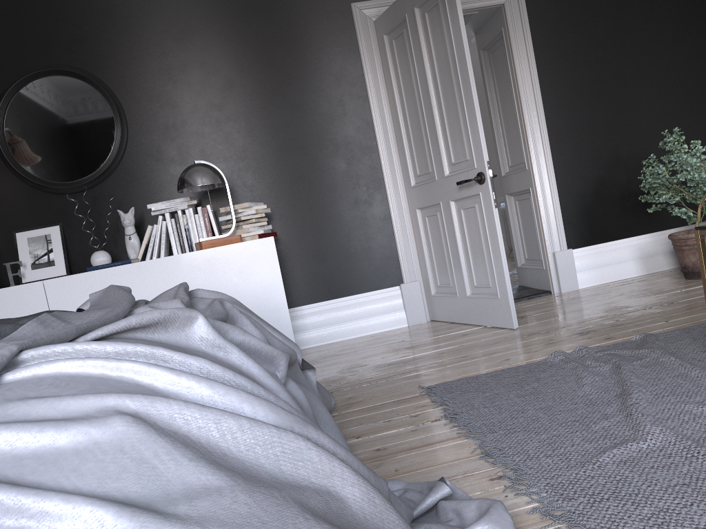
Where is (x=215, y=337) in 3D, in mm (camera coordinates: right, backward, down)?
(-364, -1620, 162)

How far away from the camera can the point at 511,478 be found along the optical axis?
1.80 m

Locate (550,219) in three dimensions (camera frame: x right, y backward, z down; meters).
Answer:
(1.61, -4.99, -0.47)

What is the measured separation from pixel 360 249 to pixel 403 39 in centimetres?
158

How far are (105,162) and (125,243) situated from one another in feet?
2.25

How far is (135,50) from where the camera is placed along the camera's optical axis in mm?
4490

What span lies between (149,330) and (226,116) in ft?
11.1

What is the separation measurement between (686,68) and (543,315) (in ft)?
8.69

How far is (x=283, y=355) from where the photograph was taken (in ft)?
6.26

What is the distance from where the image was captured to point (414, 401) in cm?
277

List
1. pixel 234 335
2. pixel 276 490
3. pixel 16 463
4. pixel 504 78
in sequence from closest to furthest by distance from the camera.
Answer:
pixel 16 463 < pixel 276 490 < pixel 234 335 < pixel 504 78

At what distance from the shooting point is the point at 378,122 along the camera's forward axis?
4731 mm

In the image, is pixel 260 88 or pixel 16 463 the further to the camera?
pixel 260 88

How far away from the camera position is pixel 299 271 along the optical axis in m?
4.72

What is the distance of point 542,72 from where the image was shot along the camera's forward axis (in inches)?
194

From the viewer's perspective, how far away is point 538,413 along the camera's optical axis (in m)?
2.29

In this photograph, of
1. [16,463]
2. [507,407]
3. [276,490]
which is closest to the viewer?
[16,463]

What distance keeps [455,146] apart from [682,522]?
10.1 ft

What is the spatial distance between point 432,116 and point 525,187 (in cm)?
133

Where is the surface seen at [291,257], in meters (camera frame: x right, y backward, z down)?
(-0.48, -4.71, -0.15)

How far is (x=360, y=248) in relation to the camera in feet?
15.7

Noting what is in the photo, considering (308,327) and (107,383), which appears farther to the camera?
(308,327)

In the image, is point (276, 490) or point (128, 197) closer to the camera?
point (276, 490)
